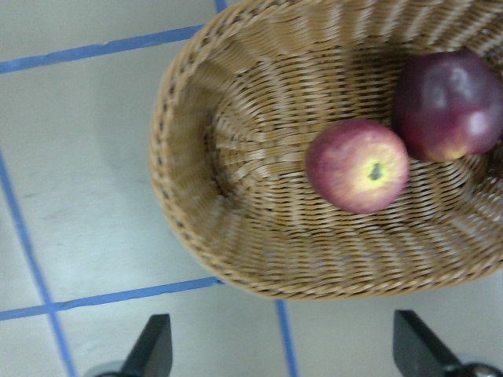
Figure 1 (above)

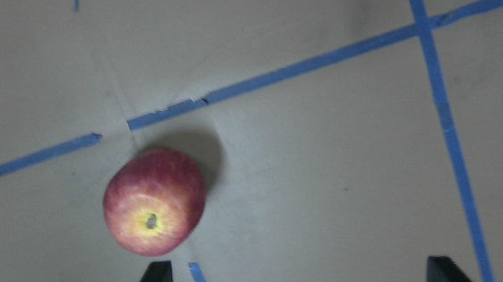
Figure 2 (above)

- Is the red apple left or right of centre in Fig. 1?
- right
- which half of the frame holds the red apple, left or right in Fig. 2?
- left
